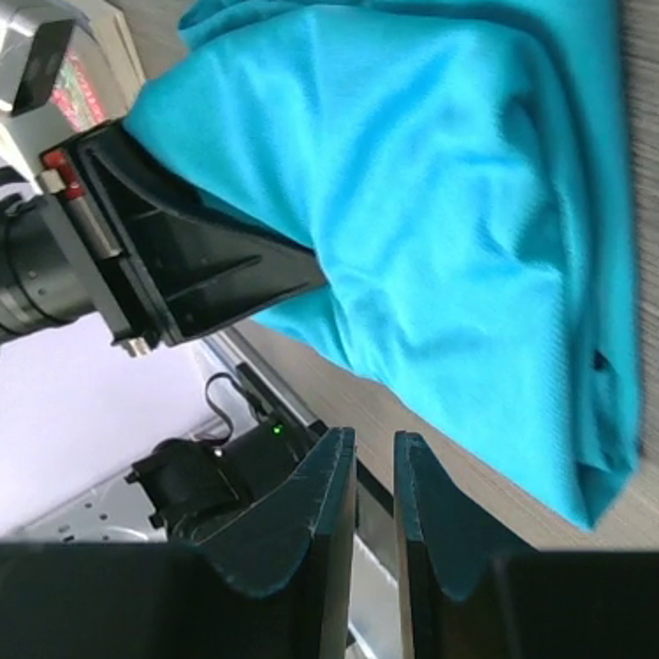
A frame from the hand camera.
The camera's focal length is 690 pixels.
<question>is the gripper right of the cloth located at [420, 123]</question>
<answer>No.</answer>
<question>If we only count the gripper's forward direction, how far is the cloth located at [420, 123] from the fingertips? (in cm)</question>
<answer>10.5</answer>
